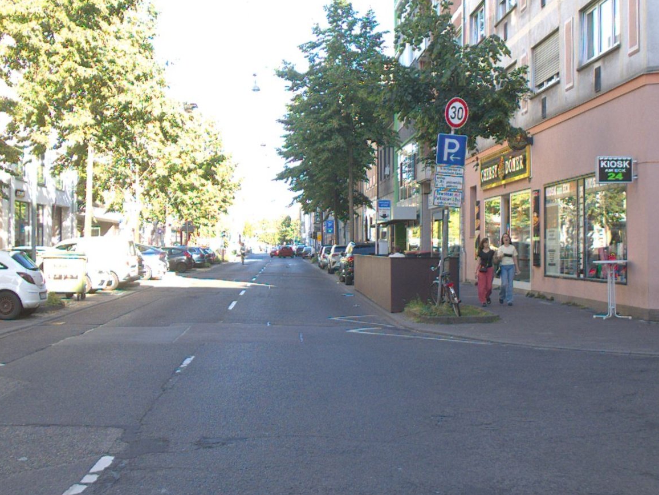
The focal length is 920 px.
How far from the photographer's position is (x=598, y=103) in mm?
20263

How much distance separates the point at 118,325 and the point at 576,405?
11.9 meters

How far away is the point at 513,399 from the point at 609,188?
11.6 meters

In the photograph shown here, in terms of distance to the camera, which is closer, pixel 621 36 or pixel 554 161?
pixel 621 36

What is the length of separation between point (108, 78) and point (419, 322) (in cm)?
1052

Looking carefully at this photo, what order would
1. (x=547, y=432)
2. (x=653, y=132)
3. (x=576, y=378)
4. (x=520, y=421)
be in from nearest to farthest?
1. (x=547, y=432)
2. (x=520, y=421)
3. (x=576, y=378)
4. (x=653, y=132)

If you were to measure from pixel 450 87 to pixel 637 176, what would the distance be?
164 inches

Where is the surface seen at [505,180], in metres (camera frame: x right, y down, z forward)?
(5.42, -1.97, 28.52)

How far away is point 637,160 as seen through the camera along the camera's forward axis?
1823cm

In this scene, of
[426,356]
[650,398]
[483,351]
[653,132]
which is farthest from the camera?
[653,132]

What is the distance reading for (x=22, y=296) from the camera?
19322mm

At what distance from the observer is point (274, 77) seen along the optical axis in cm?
4694

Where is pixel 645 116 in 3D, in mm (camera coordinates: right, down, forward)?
(6071, -2404, 17808)

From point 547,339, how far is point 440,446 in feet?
29.8

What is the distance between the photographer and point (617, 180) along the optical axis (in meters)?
18.1

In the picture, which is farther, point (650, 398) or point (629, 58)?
point (629, 58)

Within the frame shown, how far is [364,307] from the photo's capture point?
84.1ft

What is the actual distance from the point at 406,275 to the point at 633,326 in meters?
6.04

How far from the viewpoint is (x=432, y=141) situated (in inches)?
831

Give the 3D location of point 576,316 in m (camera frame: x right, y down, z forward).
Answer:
(5.19, 1.37, 19.50)

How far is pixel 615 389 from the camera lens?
10.4 metres

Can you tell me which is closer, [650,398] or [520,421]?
[520,421]

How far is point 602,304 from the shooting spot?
20.2 metres
